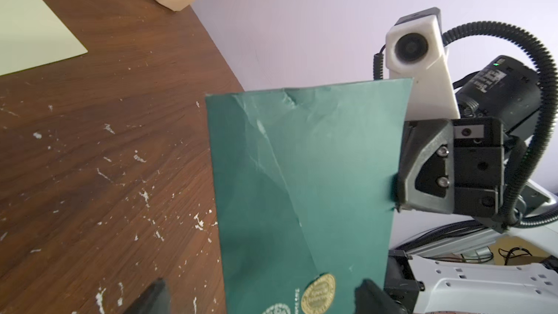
Forward gap along the tool axis between gripper tips and the green envelope near (305, 147)? 3.1 cm along the approach axis.
Gripper pointing at the green envelope near (305, 147) with under 3 cm of offset from its axis? no
left or right of the gripper, the gold seal near (317, 297)? Easy: right.
In the gripper's own coordinates, how far up or down is the gold seal near (317, 297) from its approach axis? About 4.3 cm down.
What forward distance along the gripper's pointing direction separates the fingertips from the gold seal near (317, 297)? Roughly 2.3 cm.
